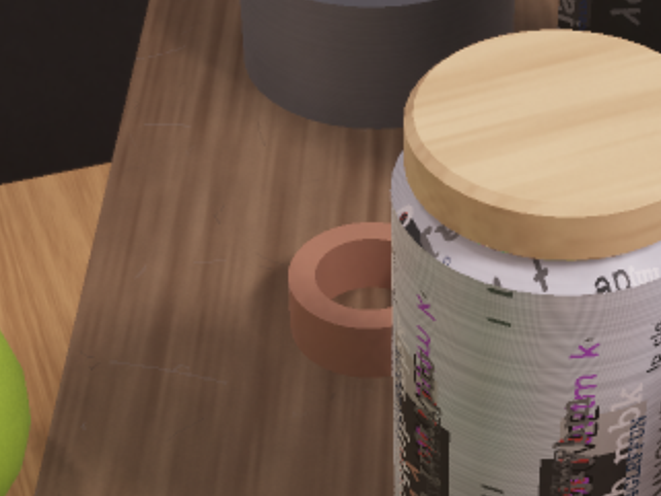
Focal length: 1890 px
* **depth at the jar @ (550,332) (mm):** 389
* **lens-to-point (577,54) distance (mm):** 414
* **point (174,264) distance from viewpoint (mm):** 582
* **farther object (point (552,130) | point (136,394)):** point (136,394)
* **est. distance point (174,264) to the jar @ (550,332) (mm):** 215
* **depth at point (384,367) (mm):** 538
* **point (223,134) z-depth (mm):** 634
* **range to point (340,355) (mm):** 537
